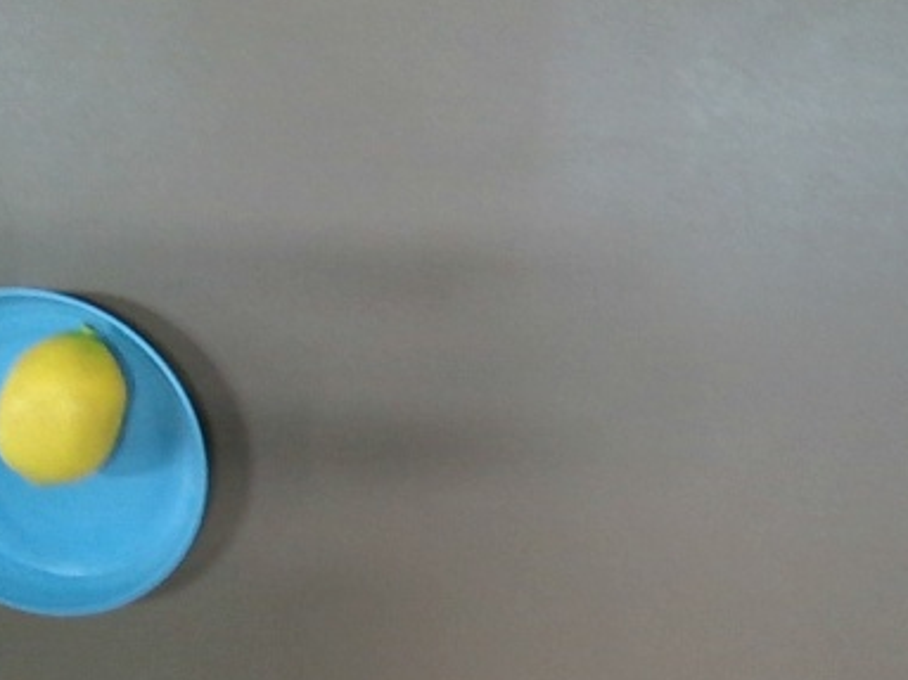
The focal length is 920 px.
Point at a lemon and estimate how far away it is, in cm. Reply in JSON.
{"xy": [60, 406], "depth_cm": 48.5}
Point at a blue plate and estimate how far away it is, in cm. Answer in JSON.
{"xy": [69, 548], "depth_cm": 56.0}
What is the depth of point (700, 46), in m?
0.49
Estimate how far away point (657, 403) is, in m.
0.53
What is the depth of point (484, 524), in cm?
55.4
